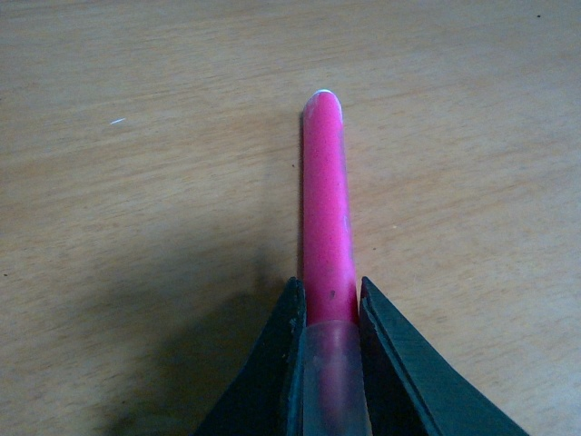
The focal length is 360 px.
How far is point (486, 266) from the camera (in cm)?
12.3
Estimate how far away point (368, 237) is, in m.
0.125
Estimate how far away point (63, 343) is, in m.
0.099
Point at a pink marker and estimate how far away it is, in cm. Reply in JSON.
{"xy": [328, 250], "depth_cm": 10.4}
